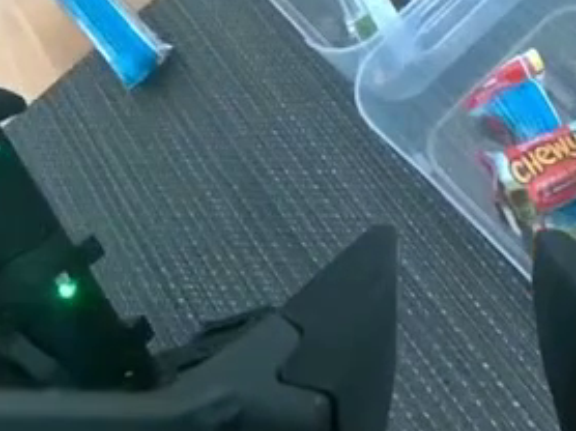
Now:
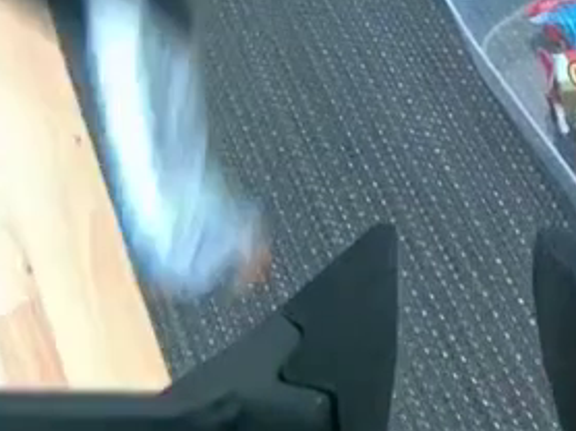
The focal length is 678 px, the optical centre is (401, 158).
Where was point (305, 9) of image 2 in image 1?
[249, 138]
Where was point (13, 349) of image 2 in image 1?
out of view
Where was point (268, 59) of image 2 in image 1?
[221, 195]
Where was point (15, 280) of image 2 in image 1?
out of view
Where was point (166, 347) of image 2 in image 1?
out of view
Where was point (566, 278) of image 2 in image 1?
on the gripper
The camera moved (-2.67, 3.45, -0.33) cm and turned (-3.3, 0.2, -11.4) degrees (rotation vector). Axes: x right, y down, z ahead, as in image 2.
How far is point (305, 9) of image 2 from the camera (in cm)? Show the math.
Same point in image 1: (249, 138)
Lens distortion: small
With the camera's turn undone = (249, 138) rotated by (3.3, -0.2, 11.4) degrees = (257, 69)
Disparity in y = 69 - 9 = 60 px
Pixels from centre = 69 - 158 = -89 px
Depth = (focal length * move down - pixels from centre * move ahead) / disparity = (678 * 3.45 - (-89) * (-0.33)) / 60 = (2339.1 - 29.37) / 60 = 2309.73 / 60 = 38.5 cm
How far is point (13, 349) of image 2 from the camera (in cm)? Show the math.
Same point in image 1: out of view, so can't triangulate
Estimated depth ≈ 35.0 cm
